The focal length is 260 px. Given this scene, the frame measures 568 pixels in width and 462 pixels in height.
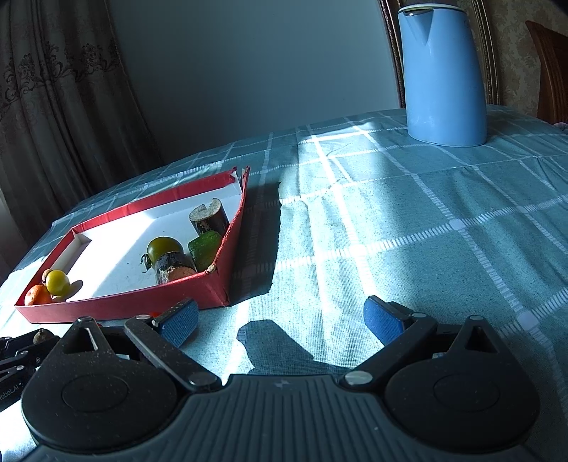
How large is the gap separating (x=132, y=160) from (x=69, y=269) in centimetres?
105.3

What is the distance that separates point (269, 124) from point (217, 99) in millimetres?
274

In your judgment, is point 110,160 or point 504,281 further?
point 110,160

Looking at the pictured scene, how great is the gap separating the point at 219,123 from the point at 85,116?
63.6 cm

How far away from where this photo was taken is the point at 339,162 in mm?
345

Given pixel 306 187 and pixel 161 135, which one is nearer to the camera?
pixel 306 187

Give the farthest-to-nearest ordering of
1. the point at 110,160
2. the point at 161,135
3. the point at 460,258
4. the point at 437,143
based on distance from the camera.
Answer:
the point at 161,135 → the point at 110,160 → the point at 437,143 → the point at 460,258

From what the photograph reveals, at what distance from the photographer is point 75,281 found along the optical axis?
0.899ft

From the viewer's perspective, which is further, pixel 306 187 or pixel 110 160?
pixel 110 160

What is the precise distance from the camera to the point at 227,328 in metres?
0.17

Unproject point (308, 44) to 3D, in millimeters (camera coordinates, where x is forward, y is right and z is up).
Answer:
(835, 109, 751)

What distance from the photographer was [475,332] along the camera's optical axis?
2.78 inches

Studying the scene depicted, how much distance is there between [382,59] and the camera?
78.5 cm

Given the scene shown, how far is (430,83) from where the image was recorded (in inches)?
11.71

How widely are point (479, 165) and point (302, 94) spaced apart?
2.903 feet

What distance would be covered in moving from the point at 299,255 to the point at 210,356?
0.346 ft

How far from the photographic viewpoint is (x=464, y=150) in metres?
0.31

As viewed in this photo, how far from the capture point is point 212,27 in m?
0.86

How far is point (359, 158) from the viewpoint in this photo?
13.65 inches

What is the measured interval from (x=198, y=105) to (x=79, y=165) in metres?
0.61

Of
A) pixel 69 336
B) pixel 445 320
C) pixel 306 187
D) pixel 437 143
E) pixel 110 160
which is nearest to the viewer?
pixel 69 336

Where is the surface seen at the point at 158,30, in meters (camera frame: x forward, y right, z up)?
(0.888, -0.590, 0.996)

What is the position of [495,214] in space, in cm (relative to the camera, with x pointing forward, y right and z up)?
(18.1, 19.4, 2.1)
